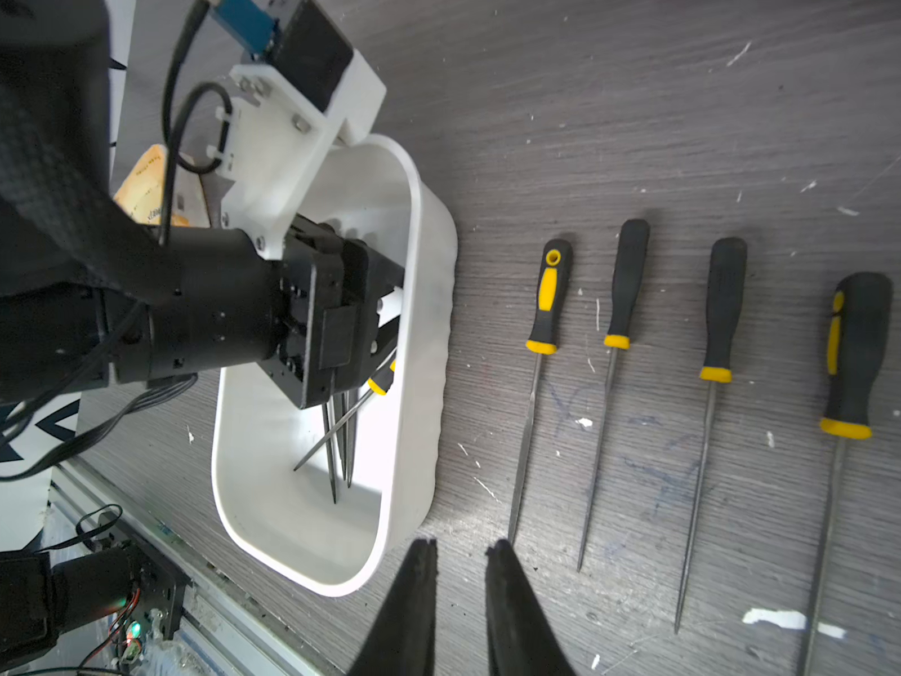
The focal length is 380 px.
Taken left-right from the claw, the shaft at [710, 402] is located 0.11 meters to the right.
Along the camera's viewing axis, the shaft at [710, 402] is 0.18 meters out.
